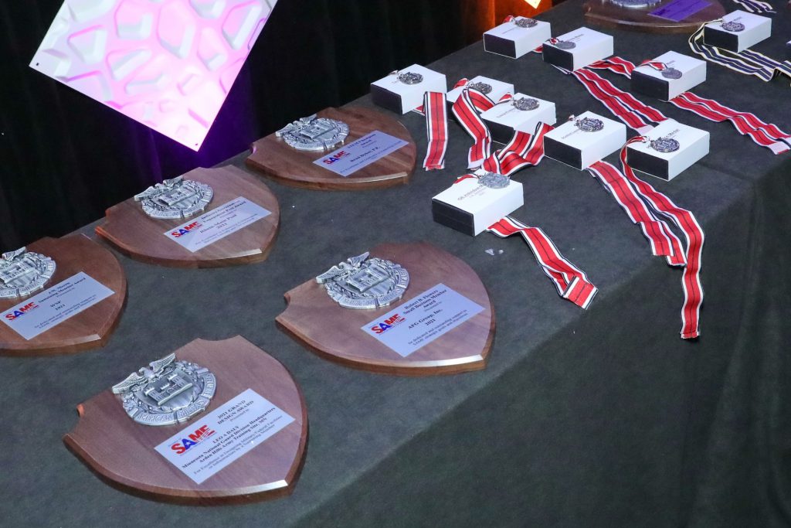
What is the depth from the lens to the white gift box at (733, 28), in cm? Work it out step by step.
Edges: (706, 23), (766, 39)
Actual size across the view ≈ 12.4 cm
Size in pixels = √((766 - 706)² + (39 - 23)²) = 62 px
Focal length ≈ 910 px
Depth = focal length · actual size / size in pixels = 910 · 12.4 / 62 = 182.0 cm
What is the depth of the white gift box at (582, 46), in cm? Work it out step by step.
Edges: (545, 61), (611, 36)
Actual size across the view ≈ 14.1 cm
Size in pixels = √((611 - 545)² + (61 - 36)²) = 71 px
Depth = focal length · actual size / size in pixels = 910 · 14.1 / 71 = 180.7 cm
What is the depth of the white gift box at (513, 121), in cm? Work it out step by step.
Edges: (488, 129), (554, 103)
Actual size across the view ≈ 12.1 cm
Size in pixels = √((554 - 488)² + (129 - 103)²) = 71 px
Depth = focal length · actual size / size in pixels = 910 · 12.1 / 71 = 155.1 cm
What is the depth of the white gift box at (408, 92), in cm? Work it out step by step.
Edges: (378, 105), (441, 73)
Actual size across the view ≈ 13.2 cm
Size in pixels = √((441 - 378)² + (105 - 73)²) = 71 px
Depth = focal length · actual size / size in pixels = 910 · 13.2 / 71 = 169.2 cm
